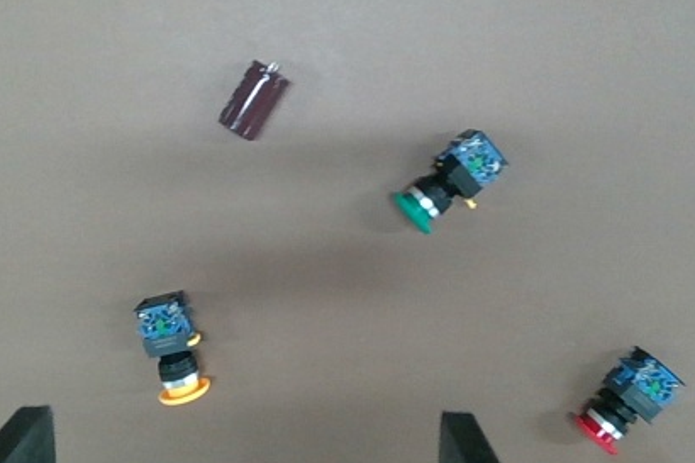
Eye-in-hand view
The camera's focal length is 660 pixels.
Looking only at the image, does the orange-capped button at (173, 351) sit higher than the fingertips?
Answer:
yes
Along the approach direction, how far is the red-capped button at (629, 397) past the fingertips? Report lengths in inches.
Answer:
12.0
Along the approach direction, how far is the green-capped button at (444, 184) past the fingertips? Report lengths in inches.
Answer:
12.1
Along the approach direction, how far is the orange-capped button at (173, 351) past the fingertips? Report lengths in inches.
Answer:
12.3
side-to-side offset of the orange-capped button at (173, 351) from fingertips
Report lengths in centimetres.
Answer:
7.6 left
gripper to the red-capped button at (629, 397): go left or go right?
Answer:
right
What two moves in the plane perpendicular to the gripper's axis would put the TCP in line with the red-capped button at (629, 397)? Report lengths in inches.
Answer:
10.4 right, 5.3 down
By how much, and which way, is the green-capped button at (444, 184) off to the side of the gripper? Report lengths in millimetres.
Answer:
120 right
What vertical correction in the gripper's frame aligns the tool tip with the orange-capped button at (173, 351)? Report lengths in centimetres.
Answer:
9.9 down
